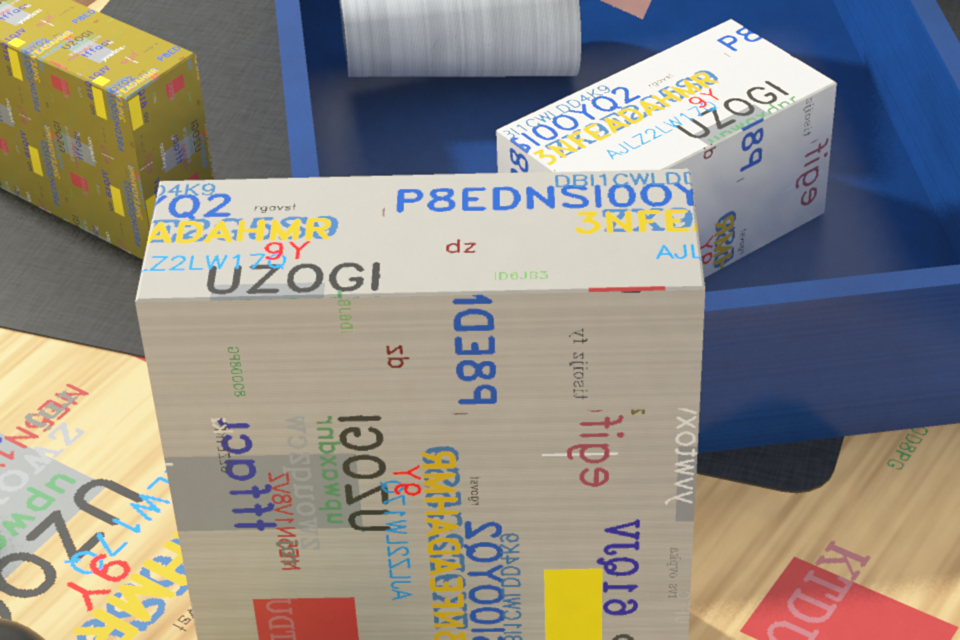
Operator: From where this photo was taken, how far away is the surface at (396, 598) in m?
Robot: 0.690
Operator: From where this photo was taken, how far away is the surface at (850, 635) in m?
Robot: 0.763
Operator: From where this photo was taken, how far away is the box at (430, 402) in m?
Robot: 0.632
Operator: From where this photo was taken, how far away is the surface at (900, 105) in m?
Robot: 0.984
